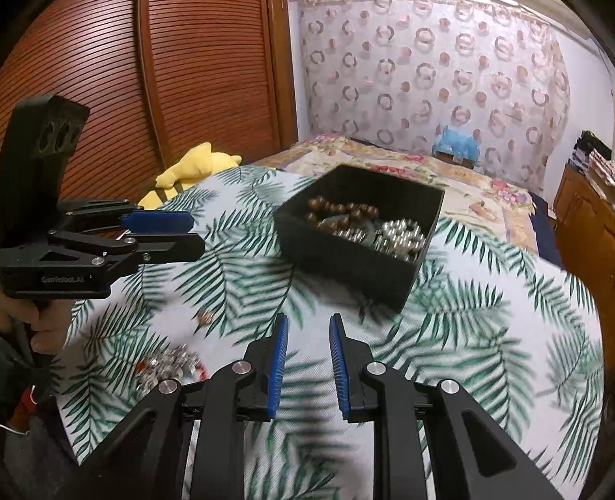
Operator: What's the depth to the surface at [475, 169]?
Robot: approx. 1.531 m
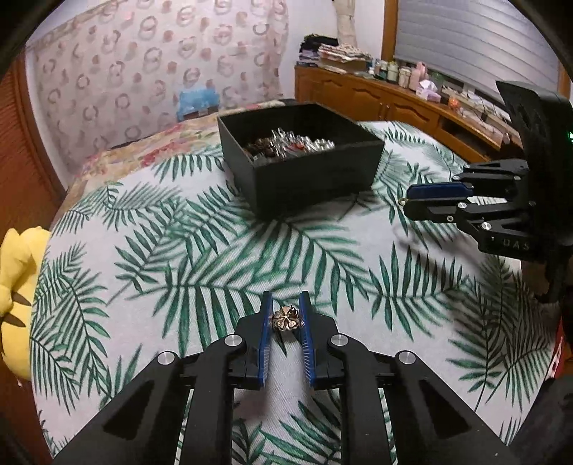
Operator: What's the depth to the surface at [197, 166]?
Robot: approx. 0.240 m
